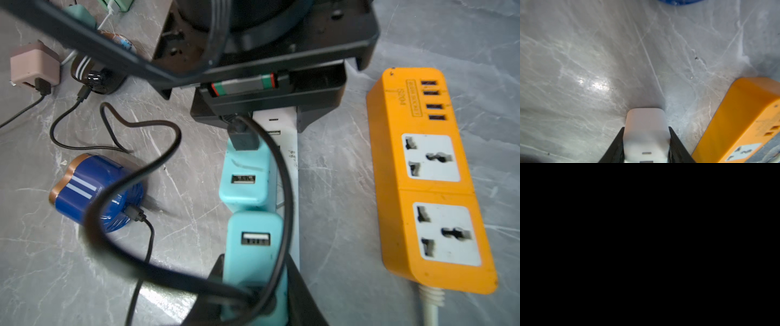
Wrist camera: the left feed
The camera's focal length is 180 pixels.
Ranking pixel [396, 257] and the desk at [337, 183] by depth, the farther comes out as the desk at [337, 183].
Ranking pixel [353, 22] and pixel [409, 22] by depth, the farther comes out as pixel [409, 22].
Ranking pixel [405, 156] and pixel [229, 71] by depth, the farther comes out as pixel [405, 156].
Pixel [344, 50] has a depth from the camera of 6.8 centimeters.
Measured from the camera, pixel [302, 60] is 7.3 centimeters away.
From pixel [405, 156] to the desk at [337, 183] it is 5.4 centimeters.
